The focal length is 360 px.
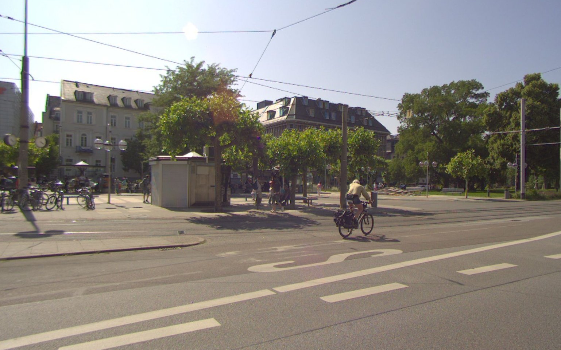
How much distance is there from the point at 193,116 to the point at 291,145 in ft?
21.0

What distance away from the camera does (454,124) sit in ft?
206

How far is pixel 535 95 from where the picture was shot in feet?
151

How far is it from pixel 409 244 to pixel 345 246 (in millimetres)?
1686

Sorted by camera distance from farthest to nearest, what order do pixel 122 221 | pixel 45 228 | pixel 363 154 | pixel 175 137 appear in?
pixel 363 154
pixel 175 137
pixel 122 221
pixel 45 228

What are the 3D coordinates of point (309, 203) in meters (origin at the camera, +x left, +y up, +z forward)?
(-1.94, -1.86, 24.19)

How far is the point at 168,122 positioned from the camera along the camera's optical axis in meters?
17.2

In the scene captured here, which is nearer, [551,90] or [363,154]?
[363,154]

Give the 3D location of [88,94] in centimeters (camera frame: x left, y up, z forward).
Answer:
(3331, 1335, 6216)

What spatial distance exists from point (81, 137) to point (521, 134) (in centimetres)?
6592

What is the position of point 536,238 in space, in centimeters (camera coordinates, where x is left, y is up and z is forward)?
(-733, -175, 1028)

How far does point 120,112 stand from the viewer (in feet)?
214

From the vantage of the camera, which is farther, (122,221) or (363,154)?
(363,154)

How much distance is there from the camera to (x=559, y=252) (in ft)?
26.5

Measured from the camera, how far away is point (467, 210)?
69.2 ft

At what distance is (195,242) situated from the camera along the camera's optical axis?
963cm

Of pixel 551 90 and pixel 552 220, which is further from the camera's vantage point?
pixel 551 90

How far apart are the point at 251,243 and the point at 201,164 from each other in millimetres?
11450

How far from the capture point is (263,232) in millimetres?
12193

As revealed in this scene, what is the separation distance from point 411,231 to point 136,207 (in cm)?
1457

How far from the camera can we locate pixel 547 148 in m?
45.0

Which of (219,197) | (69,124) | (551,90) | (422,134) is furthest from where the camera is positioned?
(422,134)

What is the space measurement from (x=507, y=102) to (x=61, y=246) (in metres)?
55.1
